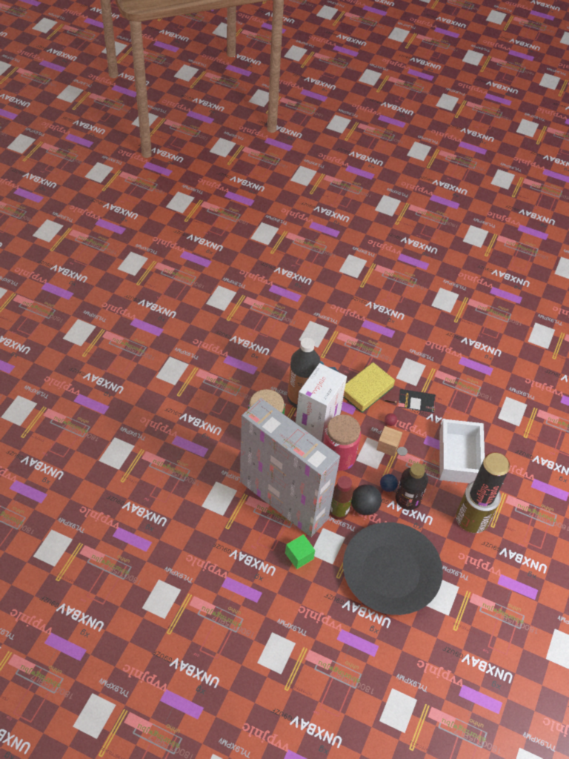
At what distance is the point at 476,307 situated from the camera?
240.1cm

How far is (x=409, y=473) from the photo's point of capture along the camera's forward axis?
1974mm

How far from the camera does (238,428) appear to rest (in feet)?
7.051

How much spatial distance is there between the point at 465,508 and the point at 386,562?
0.202 metres

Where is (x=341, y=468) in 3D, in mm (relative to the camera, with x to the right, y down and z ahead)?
(127, 198, 2083)

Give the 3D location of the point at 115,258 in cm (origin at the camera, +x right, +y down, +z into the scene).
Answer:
(-44.0, -31.5, 243.8)

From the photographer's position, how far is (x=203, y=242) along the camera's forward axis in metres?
2.486

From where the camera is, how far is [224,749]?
173.3 centimetres

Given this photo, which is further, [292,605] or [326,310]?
[326,310]

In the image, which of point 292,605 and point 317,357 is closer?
point 292,605

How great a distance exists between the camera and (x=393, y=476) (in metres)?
2.053

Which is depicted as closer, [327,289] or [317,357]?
[317,357]

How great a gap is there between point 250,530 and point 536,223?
4.030ft

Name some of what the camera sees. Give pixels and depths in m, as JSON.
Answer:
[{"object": "can", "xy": [490, 479], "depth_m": 1.847}, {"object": "jar", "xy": [343, 439], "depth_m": 2.001}]

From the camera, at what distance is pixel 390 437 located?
2104 millimetres

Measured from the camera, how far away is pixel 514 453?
2.146 metres

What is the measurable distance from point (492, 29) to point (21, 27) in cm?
153.9

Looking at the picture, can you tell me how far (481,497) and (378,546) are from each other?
0.244m
